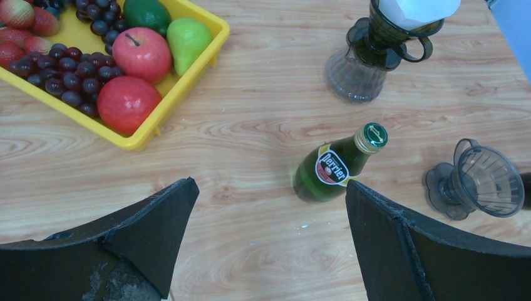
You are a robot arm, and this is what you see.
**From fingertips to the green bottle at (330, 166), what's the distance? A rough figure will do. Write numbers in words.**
sixteen centimetres

